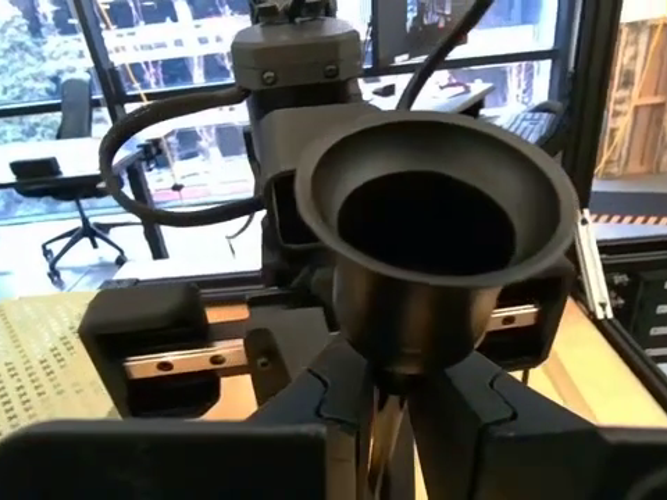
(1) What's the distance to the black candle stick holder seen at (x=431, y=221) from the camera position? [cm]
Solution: 8.3
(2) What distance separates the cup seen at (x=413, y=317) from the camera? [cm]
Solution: 6.2
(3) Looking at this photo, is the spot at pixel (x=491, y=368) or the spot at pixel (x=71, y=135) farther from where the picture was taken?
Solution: spot at pixel (x=71, y=135)
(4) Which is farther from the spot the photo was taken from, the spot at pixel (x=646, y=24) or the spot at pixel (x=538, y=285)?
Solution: spot at pixel (x=646, y=24)
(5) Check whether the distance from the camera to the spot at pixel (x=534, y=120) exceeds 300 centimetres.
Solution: no
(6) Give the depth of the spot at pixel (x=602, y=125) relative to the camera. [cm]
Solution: 59.0
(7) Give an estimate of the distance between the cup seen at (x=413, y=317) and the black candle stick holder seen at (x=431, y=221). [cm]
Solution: 2.6
